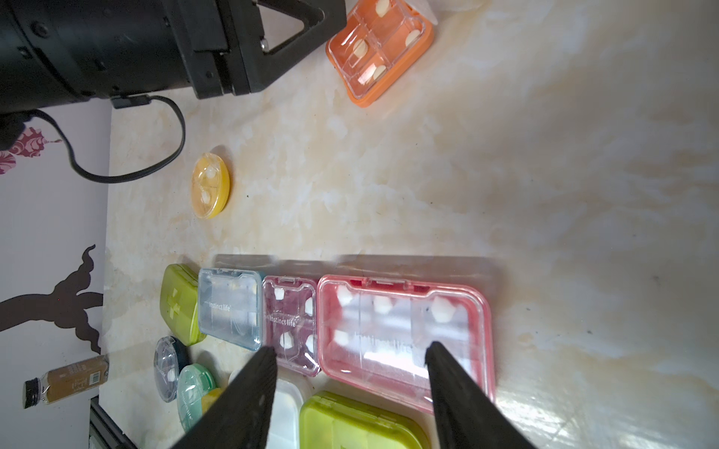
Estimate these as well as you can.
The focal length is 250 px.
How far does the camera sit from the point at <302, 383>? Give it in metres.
It's 0.221 metres away.
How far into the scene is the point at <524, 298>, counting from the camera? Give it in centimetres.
Looks like 13.9 centimetres.
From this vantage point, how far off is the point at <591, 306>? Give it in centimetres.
The point at <591, 306> sits about 12.4 centimetres away.
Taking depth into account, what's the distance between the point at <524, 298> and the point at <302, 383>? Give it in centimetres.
The distance is about 18.7 centimetres.
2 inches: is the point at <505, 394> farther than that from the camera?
Yes.
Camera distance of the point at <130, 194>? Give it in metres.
Around 0.521 metres.
